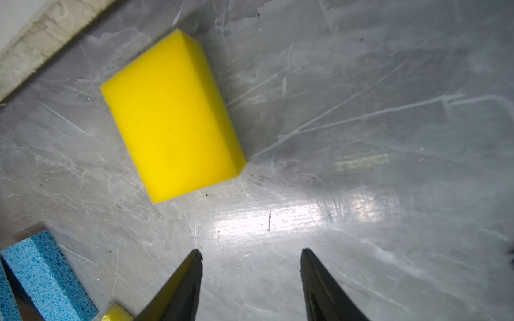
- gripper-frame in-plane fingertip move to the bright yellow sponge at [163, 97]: left: 2.0 inches, up: 2.7 inches
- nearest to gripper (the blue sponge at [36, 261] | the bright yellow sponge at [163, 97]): the bright yellow sponge
